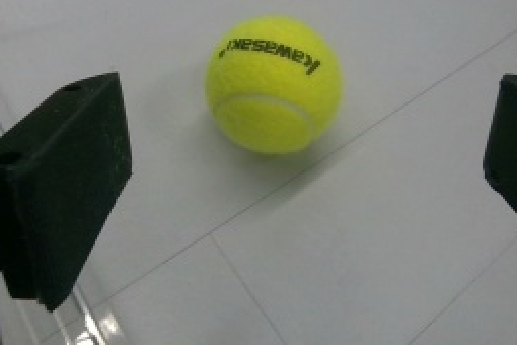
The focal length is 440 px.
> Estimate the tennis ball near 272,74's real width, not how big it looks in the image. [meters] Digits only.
0.061
